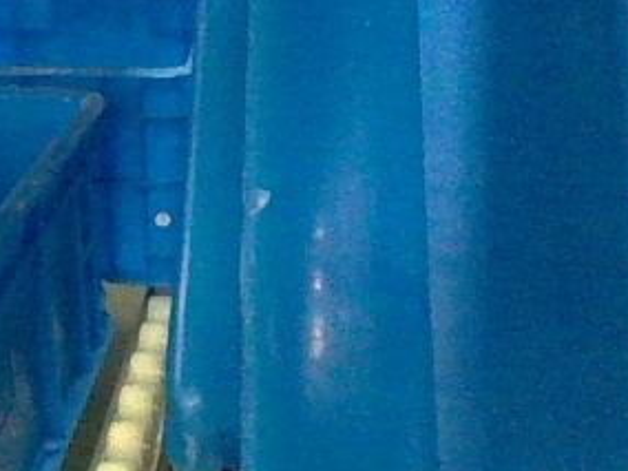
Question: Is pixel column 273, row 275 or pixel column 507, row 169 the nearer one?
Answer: Weighing pixel column 273, row 275 against pixel column 507, row 169 for camera distance, the nearer is pixel column 273, row 275.

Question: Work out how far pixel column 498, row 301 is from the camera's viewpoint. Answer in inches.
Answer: Measured from the camera, pixel column 498, row 301 is 9.5 inches away.

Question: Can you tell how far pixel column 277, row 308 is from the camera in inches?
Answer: From the viewpoint of this photo, pixel column 277, row 308 is 2.8 inches away.

